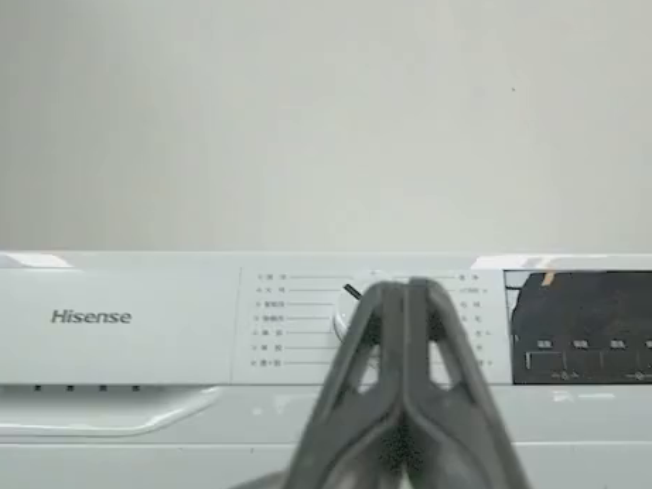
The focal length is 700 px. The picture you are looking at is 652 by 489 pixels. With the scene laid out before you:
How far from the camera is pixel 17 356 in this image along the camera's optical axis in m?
0.503

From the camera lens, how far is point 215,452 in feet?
1.539

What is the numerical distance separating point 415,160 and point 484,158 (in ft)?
0.340

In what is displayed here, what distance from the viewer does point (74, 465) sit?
18.52 inches

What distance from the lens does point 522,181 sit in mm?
1003

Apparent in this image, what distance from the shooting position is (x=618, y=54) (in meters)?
1.033

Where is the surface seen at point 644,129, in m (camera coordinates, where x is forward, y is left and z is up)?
(0.997, -0.483, 0.177)

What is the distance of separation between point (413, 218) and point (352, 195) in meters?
0.098

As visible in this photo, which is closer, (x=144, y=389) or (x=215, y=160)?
(x=144, y=389)

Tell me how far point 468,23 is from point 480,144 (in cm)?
20.1

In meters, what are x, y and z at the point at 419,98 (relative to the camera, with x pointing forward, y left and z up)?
(1.045, -0.142, 0.223)

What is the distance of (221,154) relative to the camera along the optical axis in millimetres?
1057

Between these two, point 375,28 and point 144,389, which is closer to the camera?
point 144,389

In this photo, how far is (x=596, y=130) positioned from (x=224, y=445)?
2.559 ft

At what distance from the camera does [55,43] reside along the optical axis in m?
1.107

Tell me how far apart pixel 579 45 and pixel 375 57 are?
0.320 m

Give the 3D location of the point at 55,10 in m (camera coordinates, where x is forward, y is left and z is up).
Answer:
(1.116, 0.409, 0.358)

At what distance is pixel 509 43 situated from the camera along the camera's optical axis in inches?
41.40

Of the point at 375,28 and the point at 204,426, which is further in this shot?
the point at 375,28

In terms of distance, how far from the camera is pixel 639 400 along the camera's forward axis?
0.446 metres

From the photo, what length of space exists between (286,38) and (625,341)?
787 millimetres
